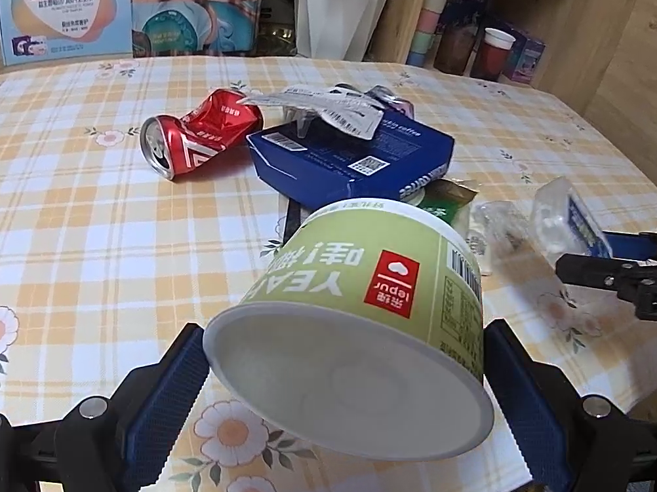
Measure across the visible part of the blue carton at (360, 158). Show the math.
Real span ≈ 17.5 cm
Opposite edges: (256, 171), (452, 148)
Span in pixels = sqrt((452 - 256)^2 + (171 - 148)^2) = 197 px
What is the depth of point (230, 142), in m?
0.317
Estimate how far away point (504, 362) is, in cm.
9.2
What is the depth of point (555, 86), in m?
0.803
